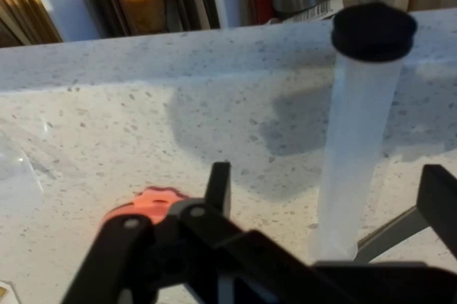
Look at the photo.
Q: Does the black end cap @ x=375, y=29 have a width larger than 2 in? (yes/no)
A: no
